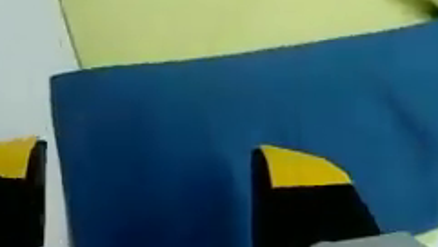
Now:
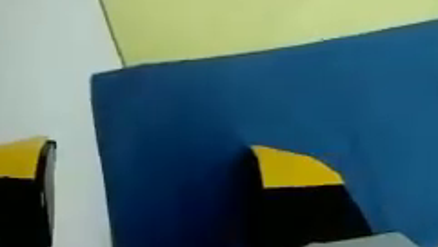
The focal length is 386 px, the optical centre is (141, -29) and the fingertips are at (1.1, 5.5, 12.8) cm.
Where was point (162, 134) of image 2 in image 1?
[116, 132]
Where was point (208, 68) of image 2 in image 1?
[160, 72]
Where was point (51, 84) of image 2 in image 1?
[15, 83]
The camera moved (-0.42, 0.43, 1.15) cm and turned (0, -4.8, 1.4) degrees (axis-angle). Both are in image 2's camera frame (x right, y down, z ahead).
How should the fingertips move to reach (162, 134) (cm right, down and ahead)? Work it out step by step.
In image 1: (116, 132)
Lens distortion: too large to triangulate
Estimated depth ≈ 12.5 cm
Right of the camera ≈ 0.7 cm
Down from the camera ≈ 5.6 cm
From the fingertips = (right, down, depth) − fingertips = (0.7, 5.6, 12.5) − (1.1, 5.5, 12.8) = (-0.4, 0.1, -0.3) cm
If I closed now, would that point be between the fingertips? yes
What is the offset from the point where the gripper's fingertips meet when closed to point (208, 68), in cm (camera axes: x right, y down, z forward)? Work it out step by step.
In image 1: (160, 72)
Lens distortion: too large to triangulate
Estimated depth ≈ 14.4 cm
Right of the camera = (x − centre x) × depth / focal length = (208 − 141) × 14.4 / 386 = 2.5 cm
Down from the camera = (y − centre y) × depth / focal length = (68 − (-29)) × 14.4 / 386 = 3.6 cm
From the fingertips = (right, down, depth) − fingertips = (2.5, 3.6, 14.4) − (1.1, 5.5, 12.8) = (1.4, -1.9, 1.6) cm
If I closed now, would that point be between the fingertips? no
